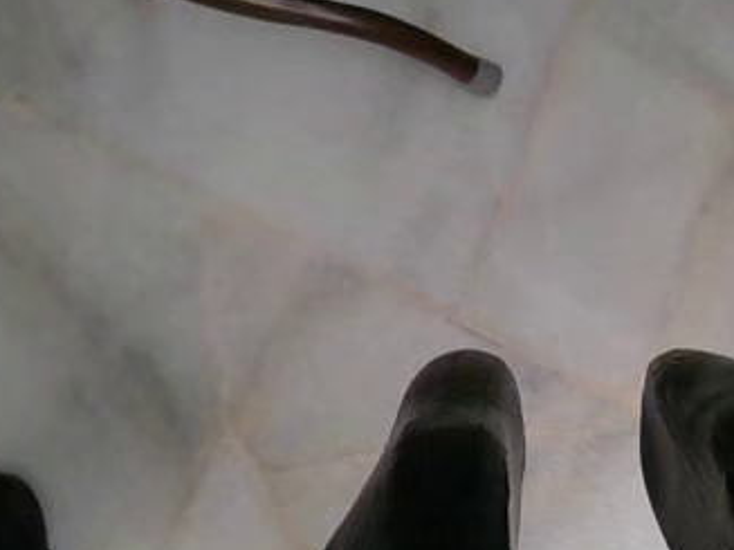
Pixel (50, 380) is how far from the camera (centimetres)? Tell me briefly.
Somewhere near 69.1 cm.

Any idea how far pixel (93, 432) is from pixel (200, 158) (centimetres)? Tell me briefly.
That's roughly 21.8 cm.

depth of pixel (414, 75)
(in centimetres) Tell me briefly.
That's 72.9 cm.

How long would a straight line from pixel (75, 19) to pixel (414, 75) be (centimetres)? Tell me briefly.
Somewhere around 26.9 cm.

